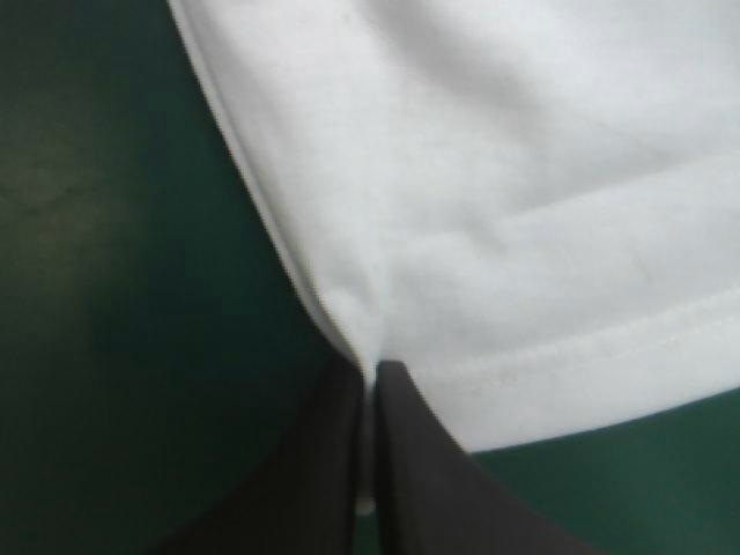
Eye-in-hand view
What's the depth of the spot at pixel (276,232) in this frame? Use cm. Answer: 11 centimeters
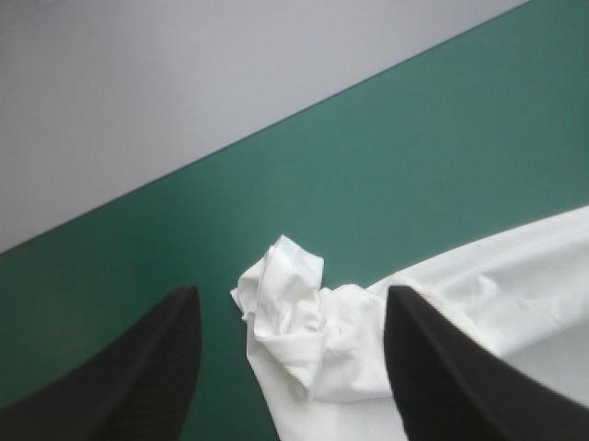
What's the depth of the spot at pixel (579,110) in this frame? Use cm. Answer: 50 centimeters
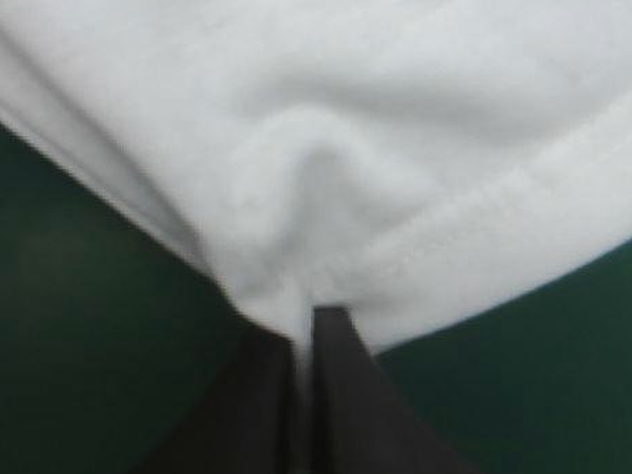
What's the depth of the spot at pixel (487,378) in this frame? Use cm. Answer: 13 centimeters
